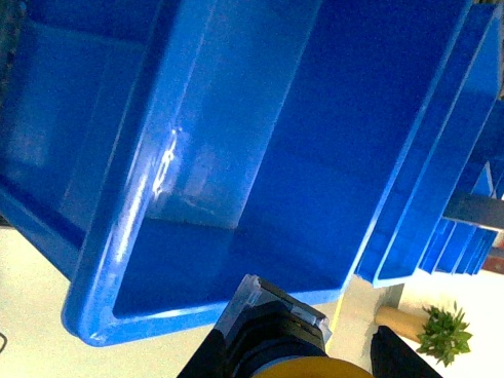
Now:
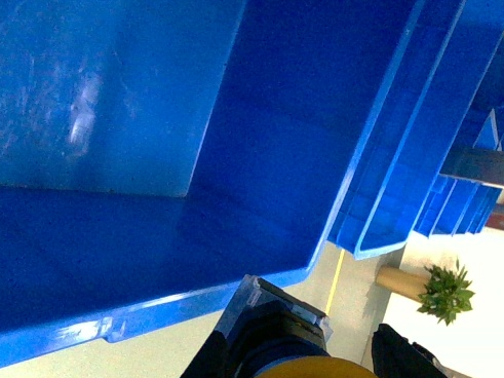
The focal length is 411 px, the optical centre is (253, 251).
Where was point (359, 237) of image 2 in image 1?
[377, 268]
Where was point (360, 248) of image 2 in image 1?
[378, 277]
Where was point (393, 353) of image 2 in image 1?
on the gripper
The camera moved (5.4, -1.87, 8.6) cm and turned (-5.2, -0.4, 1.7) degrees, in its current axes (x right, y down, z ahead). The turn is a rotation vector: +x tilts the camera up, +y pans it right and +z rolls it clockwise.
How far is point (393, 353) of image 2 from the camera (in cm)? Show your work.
Same point in image 1: it moves with the camera, so can't triangulate
Depth by eye ≈ 8.5 cm
